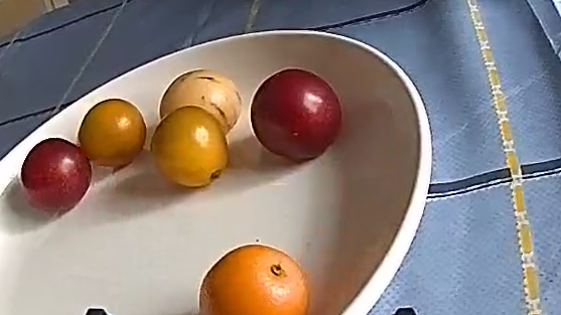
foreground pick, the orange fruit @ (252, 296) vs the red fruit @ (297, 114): orange fruit
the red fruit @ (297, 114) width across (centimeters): 4.0
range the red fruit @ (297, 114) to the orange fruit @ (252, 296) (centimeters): 10.0
